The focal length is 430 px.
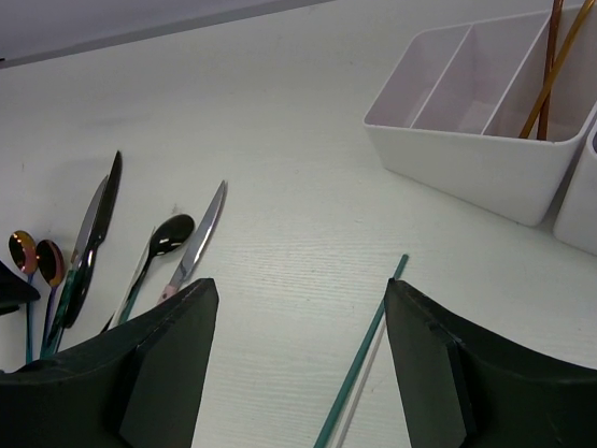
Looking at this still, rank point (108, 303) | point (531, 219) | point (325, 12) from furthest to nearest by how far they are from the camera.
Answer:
point (325, 12) → point (108, 303) → point (531, 219)

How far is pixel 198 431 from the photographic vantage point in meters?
0.362

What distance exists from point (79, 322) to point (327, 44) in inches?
15.87

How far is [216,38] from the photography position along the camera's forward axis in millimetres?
530

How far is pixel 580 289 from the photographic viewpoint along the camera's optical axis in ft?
0.970

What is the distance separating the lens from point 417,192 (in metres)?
0.365

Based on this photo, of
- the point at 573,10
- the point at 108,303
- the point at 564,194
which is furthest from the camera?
the point at 108,303

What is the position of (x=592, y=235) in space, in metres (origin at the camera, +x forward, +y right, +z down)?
(0.274, 0.192, 0.008)

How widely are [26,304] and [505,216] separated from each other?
1.694ft

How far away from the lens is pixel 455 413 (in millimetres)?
79

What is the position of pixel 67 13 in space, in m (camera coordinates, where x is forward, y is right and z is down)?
(0.611, -0.335, -0.305)

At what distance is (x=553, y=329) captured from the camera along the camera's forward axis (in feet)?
0.962

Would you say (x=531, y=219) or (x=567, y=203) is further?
(x=531, y=219)

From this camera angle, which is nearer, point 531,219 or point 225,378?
point 531,219

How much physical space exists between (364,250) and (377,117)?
111 millimetres

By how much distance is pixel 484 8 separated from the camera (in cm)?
40.4

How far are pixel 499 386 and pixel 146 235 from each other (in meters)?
0.444

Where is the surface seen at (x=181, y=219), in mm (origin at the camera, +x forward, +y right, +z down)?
(442, -122, -4)

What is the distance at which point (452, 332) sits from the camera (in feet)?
0.301

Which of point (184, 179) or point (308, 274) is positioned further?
point (184, 179)

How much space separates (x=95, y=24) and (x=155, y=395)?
2.241 ft

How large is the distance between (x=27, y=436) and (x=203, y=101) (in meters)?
0.483

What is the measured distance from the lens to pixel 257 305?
383 millimetres
